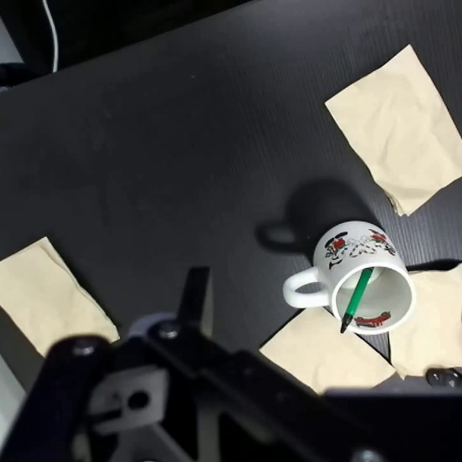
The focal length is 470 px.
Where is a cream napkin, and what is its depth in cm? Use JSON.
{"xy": [389, 111], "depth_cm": 51.8}
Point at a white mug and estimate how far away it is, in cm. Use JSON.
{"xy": [355, 248], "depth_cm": 50.9}
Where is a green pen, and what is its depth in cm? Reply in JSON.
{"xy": [349, 313], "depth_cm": 50.0}
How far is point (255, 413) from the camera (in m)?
0.082
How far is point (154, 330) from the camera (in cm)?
11.5
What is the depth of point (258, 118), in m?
0.520
